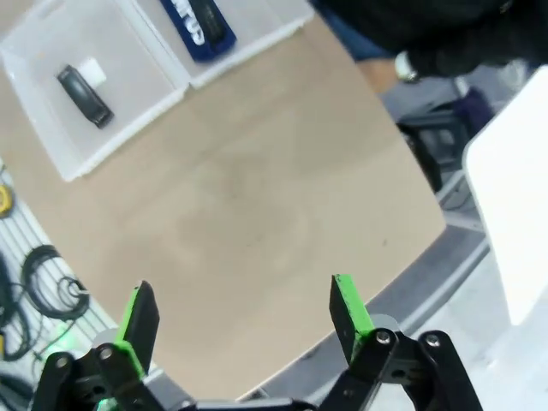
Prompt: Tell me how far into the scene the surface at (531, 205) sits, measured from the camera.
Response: Measured from the camera, the surface at (531, 205) is 643 mm away.

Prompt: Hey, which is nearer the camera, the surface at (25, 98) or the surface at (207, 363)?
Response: Between the surface at (207, 363) and the surface at (25, 98), the nearer to the camera turns out to be the surface at (25, 98).

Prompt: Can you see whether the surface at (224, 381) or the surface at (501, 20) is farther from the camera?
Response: Given the surface at (224, 381) and the surface at (501, 20), the farther one from the lens is the surface at (224, 381).

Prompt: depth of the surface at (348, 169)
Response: The photo places the surface at (348, 169) at a depth of 506 mm.

